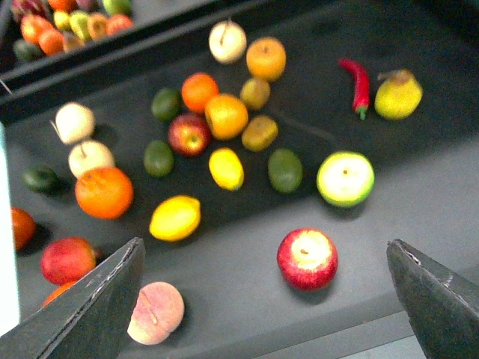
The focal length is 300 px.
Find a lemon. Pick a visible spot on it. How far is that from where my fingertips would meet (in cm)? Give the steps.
Where the fingertips would meet: pixel (263, 250), depth ≈ 10.0 cm
Lemon: pixel (226, 168), depth ≈ 54.4 cm
Ahead = object depth - fingertip depth = 54.4 - 10.0 = 44.4 cm
Right of the fingertips ≈ -3.2 cm
Down from the fingertips ≈ -4.9 cm
Distance = √(ahead² + right² + down²) = √(44.4² + (-3.2)² + (-4.9)²) = 44.8 cm
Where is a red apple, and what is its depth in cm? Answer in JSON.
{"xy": [307, 258], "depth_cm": 40.8}
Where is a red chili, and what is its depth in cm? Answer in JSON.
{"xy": [361, 84], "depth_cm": 61.4}
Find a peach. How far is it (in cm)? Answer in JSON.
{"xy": [155, 313], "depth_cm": 41.7}
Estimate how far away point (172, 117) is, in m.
0.696
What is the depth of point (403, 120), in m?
0.574
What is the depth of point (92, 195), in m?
0.537
